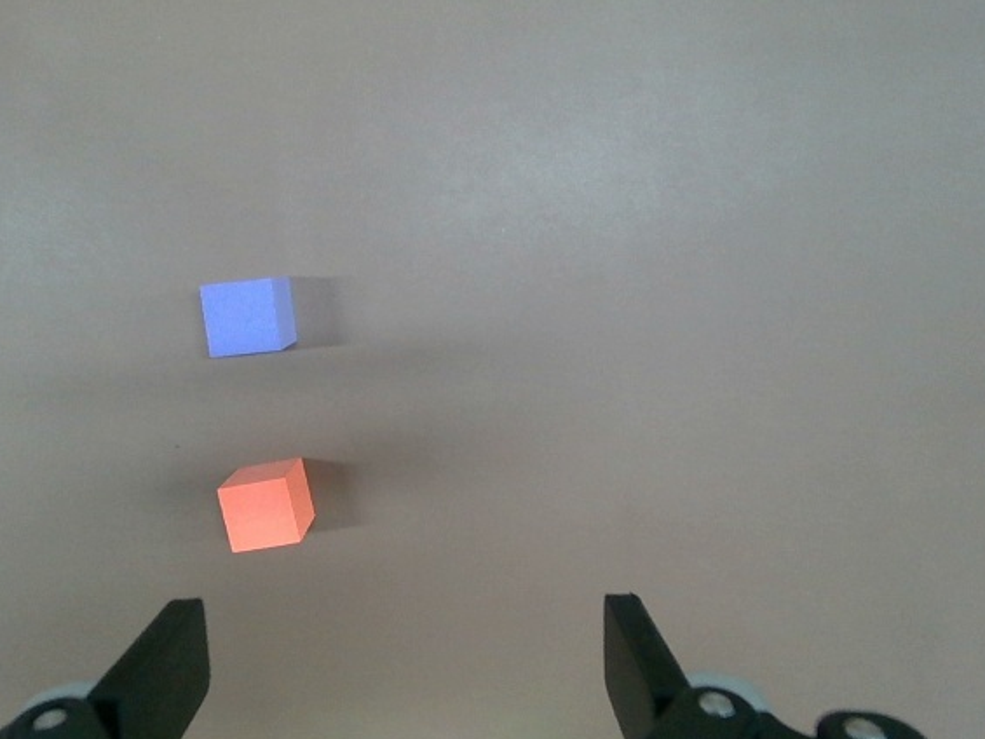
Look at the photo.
### Is the orange block located at (265, 497) narrow enough to fit in the gripper, which opens to 10 centimetres?
Options: Yes | No
Yes

### To place the blue block located at (246, 314) at the orange block located at (265, 497), would a person move it down or up in the picture?
Options: down | up
down

### Right or left? Which way must the blue block located at (246, 314) be moved for it to appear horizontally centred in the photo?
Options: right | left
right

